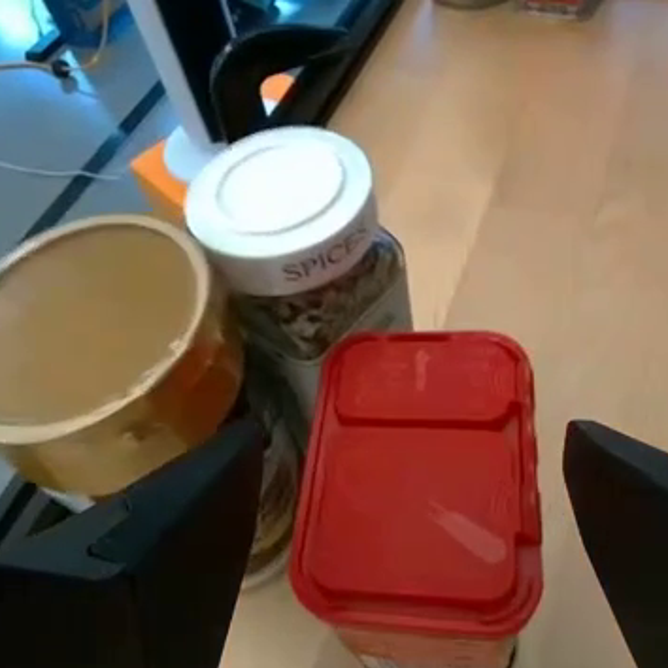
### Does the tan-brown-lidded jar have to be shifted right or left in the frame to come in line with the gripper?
Right

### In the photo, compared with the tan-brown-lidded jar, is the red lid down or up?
Down

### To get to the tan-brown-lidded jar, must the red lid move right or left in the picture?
Left

